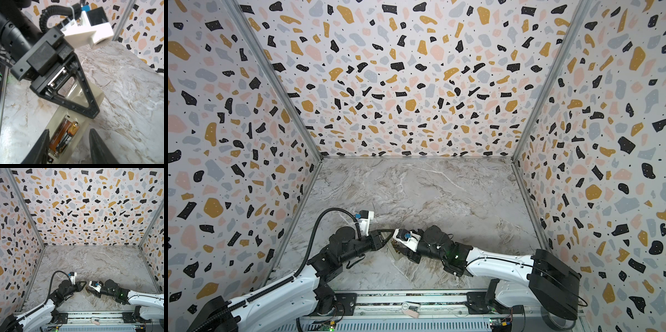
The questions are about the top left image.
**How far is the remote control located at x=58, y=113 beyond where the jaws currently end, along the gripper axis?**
That'd be 3.4 centimeters.

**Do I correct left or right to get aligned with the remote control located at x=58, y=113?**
Looks like left.

